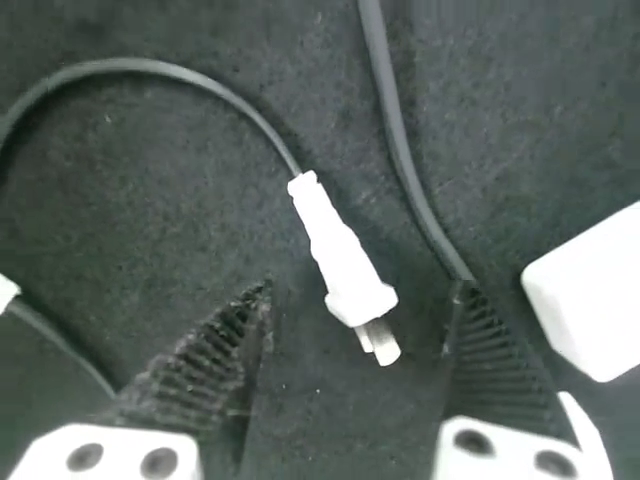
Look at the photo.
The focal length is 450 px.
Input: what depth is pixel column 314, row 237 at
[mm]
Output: About 120 mm.
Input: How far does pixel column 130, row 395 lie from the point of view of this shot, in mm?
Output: About 88 mm.
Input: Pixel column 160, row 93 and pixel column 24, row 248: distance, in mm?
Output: About 60 mm.
